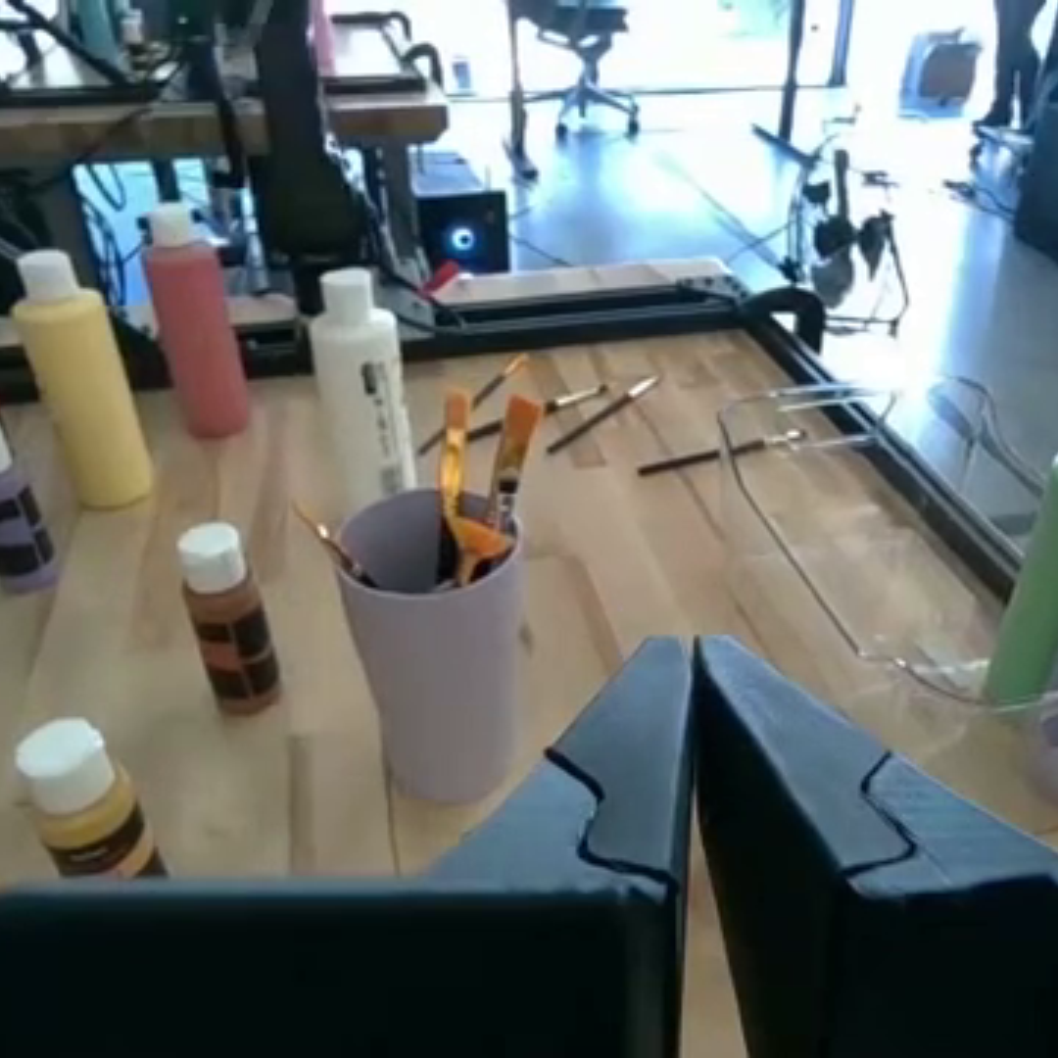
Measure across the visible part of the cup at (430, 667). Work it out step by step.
Physical span ≈ 14.2 cm
Opposite edges: (430, 489), (430, 797)
Span in the image = 797 − 489 = 308 px
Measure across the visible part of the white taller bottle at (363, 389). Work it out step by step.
Physical span ≈ 4.7 cm
Opposite edges: (320, 395), (402, 384)
Span in the image = √((402 − 320)² + (395 − 384)²) = 83 px
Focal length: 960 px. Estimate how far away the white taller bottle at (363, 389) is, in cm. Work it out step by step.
Depth = focal length × physical span ÷ span in the image = 960 × 4.7 ÷ 83 = 54.4 cm
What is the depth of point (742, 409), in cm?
75.1
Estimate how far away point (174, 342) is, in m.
0.663
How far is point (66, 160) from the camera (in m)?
1.518
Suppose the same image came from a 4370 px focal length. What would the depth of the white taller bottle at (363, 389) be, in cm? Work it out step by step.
Depth = focal length × physical span ÷ span in the image = 4370 × 4.7 ÷ 83 = 247.5 cm
